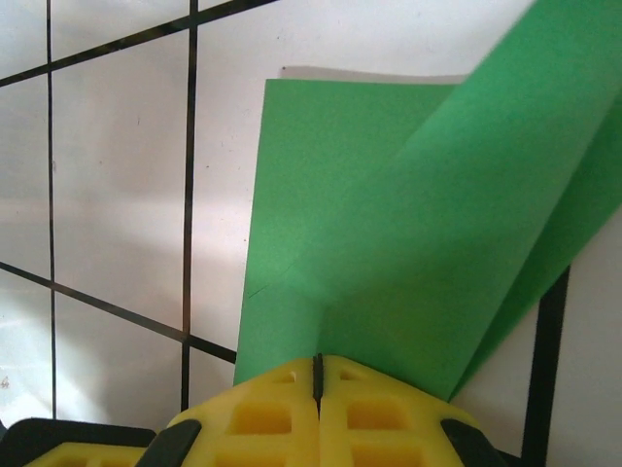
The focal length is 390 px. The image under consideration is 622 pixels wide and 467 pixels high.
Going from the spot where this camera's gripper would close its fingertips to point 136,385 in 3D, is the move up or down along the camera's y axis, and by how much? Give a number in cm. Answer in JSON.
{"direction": "down", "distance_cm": 2.2}

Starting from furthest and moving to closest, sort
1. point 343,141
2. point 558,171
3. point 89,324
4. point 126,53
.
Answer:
point 89,324 → point 126,53 → point 343,141 → point 558,171

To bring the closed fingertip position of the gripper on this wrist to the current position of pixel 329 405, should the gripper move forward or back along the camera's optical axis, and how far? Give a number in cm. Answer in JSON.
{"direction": "back", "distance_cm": 2.5}

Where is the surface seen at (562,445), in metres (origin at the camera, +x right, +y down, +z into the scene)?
(0.045, 0.037, 0.068)

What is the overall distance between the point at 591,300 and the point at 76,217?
0.592 ft

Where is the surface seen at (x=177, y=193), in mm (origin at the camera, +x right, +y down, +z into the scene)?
(-43, -14, 125)

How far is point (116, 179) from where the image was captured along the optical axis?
145mm

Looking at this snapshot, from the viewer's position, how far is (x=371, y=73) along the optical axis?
0.084 metres

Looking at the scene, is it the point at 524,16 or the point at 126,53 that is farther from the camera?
the point at 126,53

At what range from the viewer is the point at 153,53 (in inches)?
5.04

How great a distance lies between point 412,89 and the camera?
0.077 metres

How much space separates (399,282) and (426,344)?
14 mm

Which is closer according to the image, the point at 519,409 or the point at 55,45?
the point at 519,409

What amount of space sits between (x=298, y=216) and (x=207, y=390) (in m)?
0.067

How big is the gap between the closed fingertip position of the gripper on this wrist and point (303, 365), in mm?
12

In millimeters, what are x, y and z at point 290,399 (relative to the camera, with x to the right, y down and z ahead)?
(-4, 30, 71)

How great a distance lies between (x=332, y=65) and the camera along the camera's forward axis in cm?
9.0

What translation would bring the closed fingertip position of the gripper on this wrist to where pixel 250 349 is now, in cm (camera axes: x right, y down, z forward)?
(-1.9, -0.3, 1.5)

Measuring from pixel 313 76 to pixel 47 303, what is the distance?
0.175 meters

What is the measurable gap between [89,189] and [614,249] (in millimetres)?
171

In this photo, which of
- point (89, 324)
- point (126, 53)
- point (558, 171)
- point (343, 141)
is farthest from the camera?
point (89, 324)

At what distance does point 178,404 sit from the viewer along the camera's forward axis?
13.1 cm

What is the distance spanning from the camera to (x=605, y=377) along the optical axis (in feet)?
0.209

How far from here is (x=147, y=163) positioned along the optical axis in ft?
0.437

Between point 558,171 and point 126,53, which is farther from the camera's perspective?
point 126,53

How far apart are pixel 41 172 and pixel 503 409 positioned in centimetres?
20.9

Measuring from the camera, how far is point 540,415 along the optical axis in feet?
0.228
